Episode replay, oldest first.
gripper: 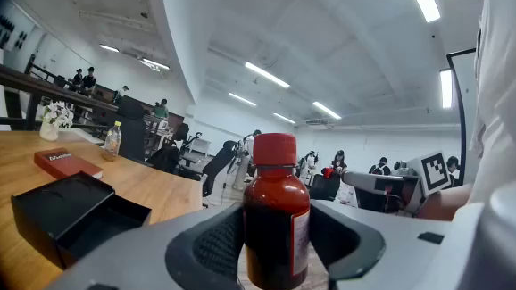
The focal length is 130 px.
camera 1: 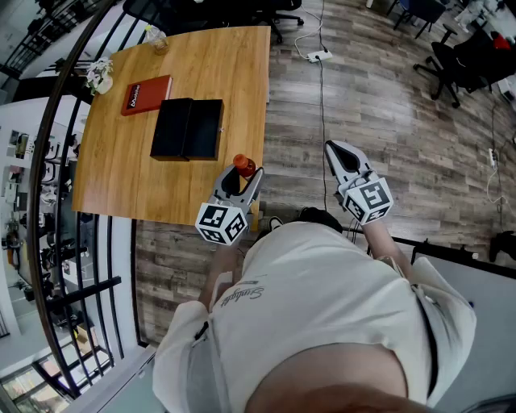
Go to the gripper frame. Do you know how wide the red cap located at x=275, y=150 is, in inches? 1.2 in.
